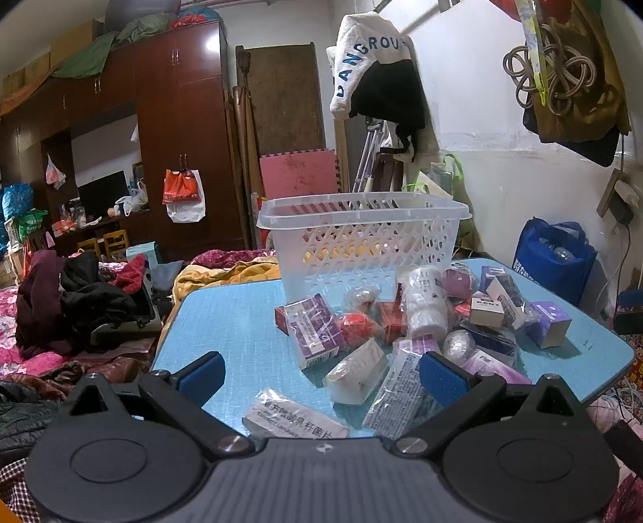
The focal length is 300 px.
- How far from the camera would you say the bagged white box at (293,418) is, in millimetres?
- Roughly 184 millimetres from the viewpoint.
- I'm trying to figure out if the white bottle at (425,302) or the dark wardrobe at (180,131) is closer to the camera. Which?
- Going with the white bottle.
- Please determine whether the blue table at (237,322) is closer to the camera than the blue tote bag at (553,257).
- Yes.
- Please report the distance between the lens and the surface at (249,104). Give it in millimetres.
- I'd estimate 2588 millimetres.
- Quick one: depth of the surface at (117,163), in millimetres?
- Depth: 2463 millimetres.
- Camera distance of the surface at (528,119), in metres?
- 0.538 metres or so.
